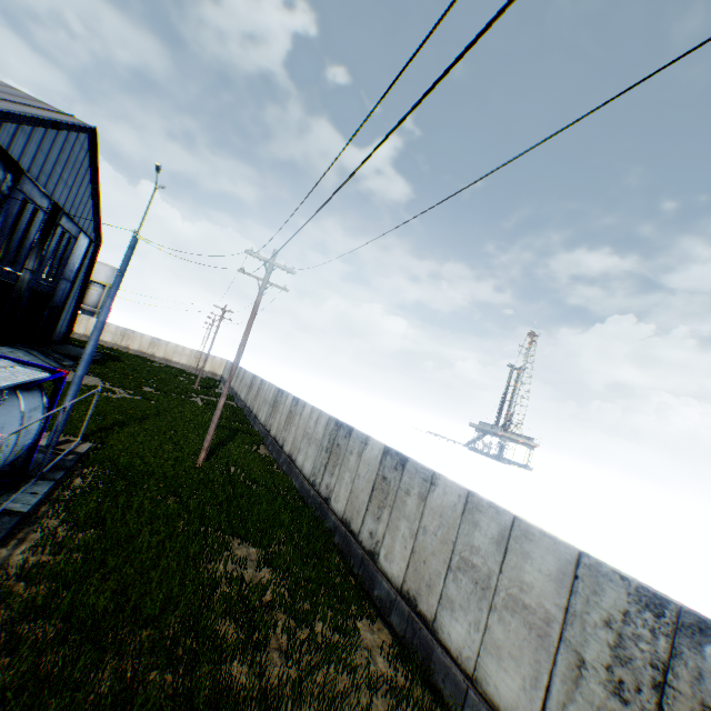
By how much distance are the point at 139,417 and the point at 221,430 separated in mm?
4520

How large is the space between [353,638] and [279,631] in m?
1.69

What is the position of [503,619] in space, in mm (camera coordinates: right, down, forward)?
(2565, 4563, 6148)

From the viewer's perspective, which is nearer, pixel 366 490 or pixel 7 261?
pixel 366 490

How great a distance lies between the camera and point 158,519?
9398mm

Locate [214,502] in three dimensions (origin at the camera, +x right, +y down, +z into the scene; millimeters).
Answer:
(-4506, 4720, 11398)

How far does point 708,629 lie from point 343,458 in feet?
33.1

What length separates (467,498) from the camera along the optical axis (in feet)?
25.1

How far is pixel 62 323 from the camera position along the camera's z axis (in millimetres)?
34469

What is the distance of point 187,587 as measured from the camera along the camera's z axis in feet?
23.0

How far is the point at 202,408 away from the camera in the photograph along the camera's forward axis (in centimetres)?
2741

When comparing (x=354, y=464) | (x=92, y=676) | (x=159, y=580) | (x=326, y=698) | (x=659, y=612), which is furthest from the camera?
(x=354, y=464)

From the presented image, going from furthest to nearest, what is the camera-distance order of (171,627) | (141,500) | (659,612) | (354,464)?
(354,464)
(141,500)
(171,627)
(659,612)

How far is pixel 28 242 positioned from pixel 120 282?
56.3 feet

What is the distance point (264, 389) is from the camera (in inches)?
1113

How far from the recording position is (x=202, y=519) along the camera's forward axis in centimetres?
1031

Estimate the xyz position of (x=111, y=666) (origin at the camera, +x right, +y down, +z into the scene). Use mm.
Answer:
(-3550, 4521, 5176)

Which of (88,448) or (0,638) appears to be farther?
(88,448)

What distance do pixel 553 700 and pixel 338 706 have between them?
3276 mm

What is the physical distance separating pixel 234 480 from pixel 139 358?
47.1 meters

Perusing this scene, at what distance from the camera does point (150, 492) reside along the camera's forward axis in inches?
422

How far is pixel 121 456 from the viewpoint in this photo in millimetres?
12938

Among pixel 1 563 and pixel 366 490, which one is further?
pixel 366 490
